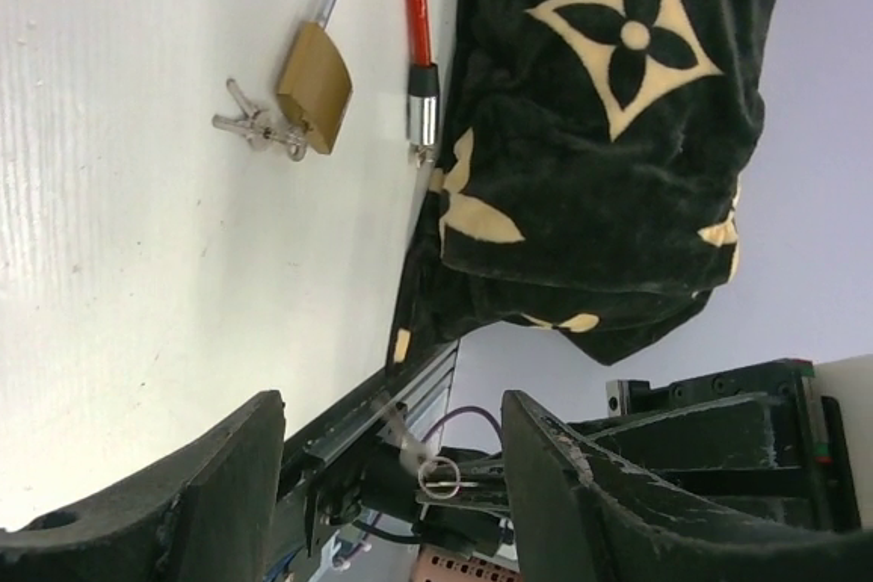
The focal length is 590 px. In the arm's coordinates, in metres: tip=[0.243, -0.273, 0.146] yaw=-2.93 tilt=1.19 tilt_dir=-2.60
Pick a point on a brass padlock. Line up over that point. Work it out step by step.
Brass padlock: at (314, 89)
Spot straight below the gripper: (5, 296)
Offset right in the picture ≈ 0.181 m
Offset up in the picture ≈ 0.033 m
Picture right, in the arm's axes = (cos(yaw), sin(yaw)) = (cos(-2.93), sin(-2.93)) = (-0.978, -0.210)
Picture up, in the arm's axes = (-sin(yaw), cos(yaw)) = (0.210, -0.978)
Move = offset right * picture right + offset up * picture up = 0.181 * (-0.978, -0.210) + 0.033 * (0.210, -0.978) = (-0.170, -0.070) m
Goal = tip + move = (0.243, -0.273) + (-0.170, -0.070) = (0.073, -0.343) m
Distance to move = sqrt((-0.170)^2 + (-0.070)^2) = 0.184 m
Lined up to begin with (within 0.02 m)? 0.184 >= 0.02, so no
